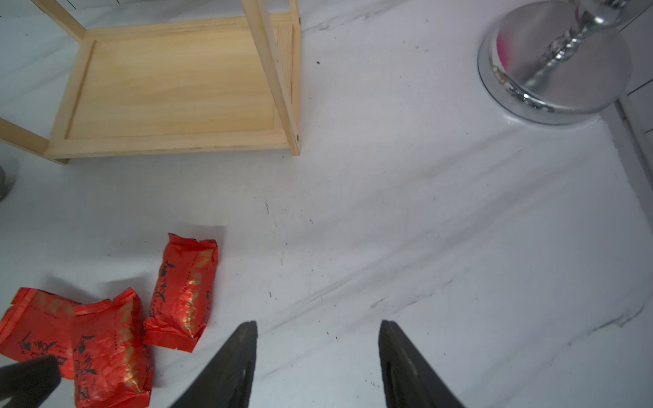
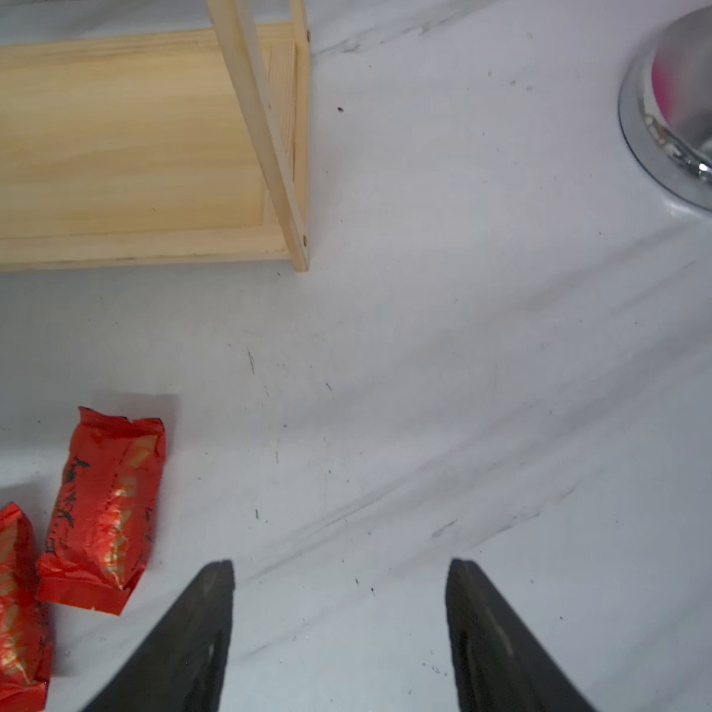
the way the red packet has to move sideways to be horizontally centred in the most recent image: right.
